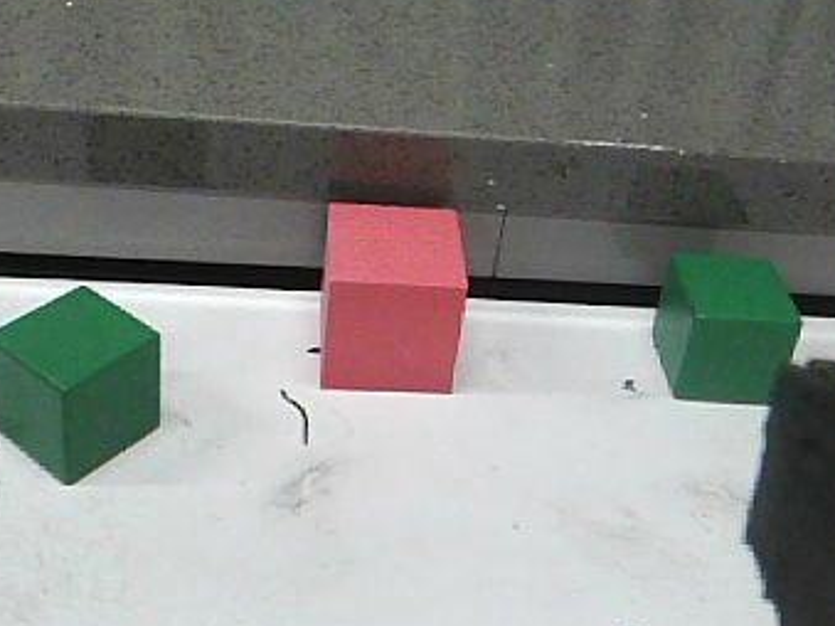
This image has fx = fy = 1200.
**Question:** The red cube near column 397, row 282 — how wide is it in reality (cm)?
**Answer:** Best guess: 6.0 cm.

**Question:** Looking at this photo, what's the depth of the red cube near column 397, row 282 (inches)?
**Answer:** I'd estimate 20.0 in.

